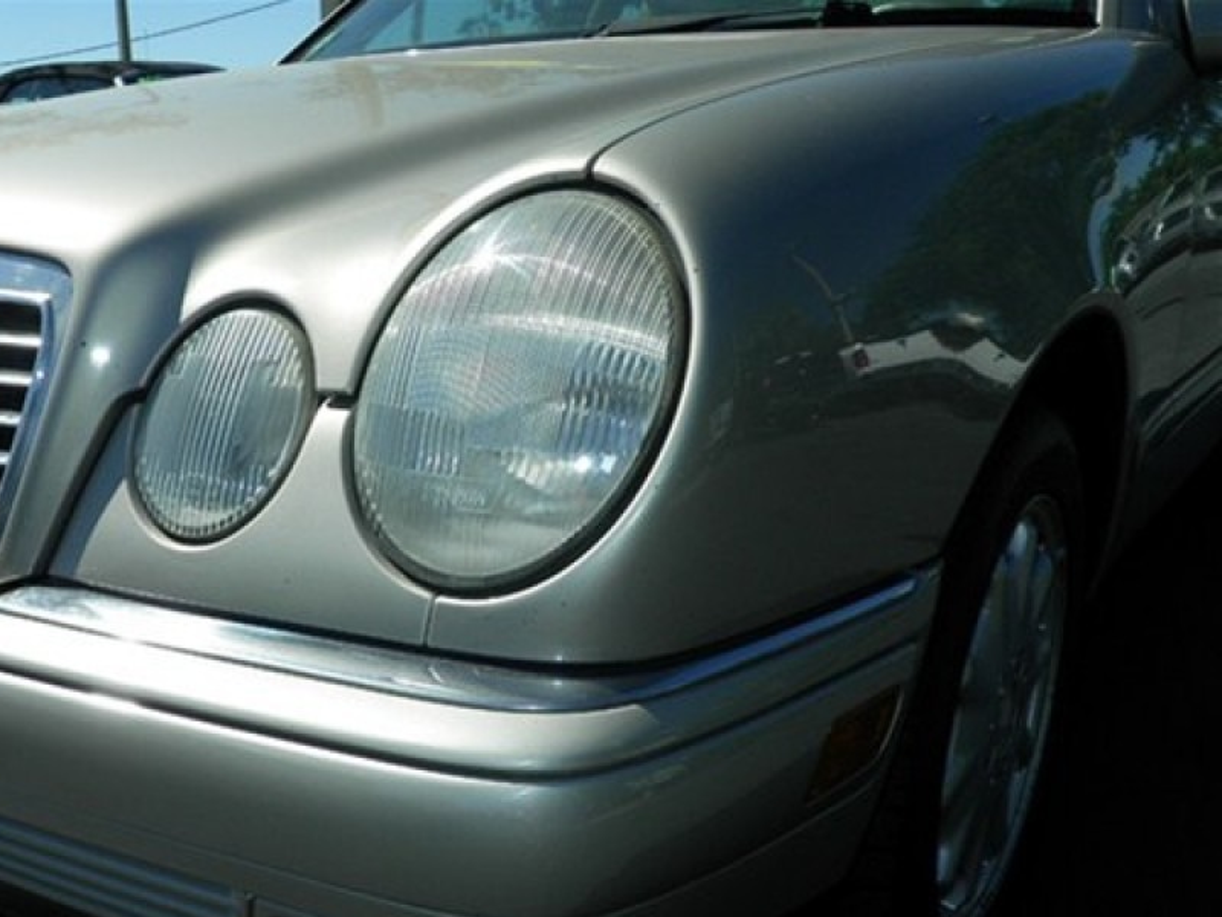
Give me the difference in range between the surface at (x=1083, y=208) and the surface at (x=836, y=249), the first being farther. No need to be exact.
1ft
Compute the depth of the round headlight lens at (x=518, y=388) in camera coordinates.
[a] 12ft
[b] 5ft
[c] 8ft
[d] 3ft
b
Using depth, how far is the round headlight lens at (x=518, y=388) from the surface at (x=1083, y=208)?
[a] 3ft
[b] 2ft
b
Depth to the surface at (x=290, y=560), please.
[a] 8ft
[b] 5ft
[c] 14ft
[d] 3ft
b
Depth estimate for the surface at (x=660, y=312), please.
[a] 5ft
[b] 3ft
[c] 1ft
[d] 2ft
a
